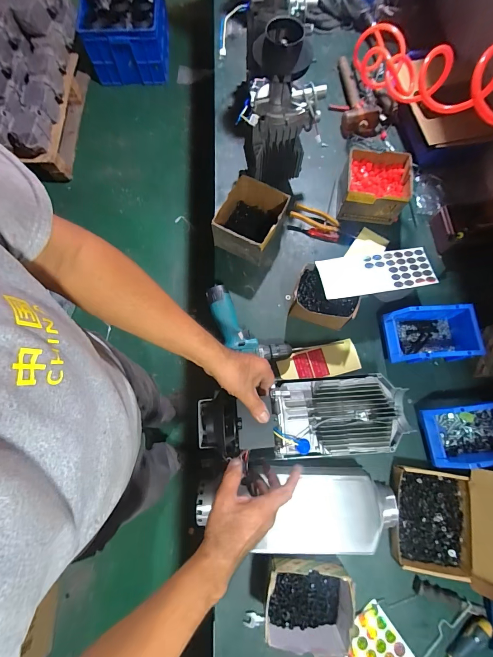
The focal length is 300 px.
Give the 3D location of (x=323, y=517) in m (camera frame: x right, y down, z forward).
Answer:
(0.144, 0.353, 0.569)

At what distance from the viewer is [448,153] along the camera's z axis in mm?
827

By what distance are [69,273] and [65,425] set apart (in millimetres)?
167

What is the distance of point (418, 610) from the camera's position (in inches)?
23.04

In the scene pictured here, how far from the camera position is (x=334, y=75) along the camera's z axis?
3.053 ft

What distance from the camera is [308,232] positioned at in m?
0.794

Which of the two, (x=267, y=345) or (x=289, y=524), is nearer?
(x=289, y=524)

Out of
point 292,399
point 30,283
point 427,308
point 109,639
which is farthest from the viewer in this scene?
point 427,308

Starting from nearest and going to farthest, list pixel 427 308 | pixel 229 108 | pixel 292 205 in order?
pixel 427 308 → pixel 292 205 → pixel 229 108

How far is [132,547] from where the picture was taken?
48.14 inches

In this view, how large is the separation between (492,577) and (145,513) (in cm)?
118.7

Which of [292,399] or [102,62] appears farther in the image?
[102,62]

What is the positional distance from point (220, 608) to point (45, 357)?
65.3cm

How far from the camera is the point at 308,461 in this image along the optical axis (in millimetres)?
643

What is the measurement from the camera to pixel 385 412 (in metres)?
0.507

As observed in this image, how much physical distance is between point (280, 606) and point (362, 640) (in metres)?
0.178

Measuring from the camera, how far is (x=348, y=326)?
730 millimetres

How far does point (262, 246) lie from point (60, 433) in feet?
1.794

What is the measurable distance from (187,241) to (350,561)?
58.61 inches

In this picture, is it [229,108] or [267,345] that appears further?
[229,108]

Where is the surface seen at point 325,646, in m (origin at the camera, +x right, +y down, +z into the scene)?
(0.132, 0.531, 0.507)

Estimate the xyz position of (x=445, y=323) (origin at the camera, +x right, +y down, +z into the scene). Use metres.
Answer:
(0.476, -0.011, 0.727)

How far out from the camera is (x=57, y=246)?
1.018 ft
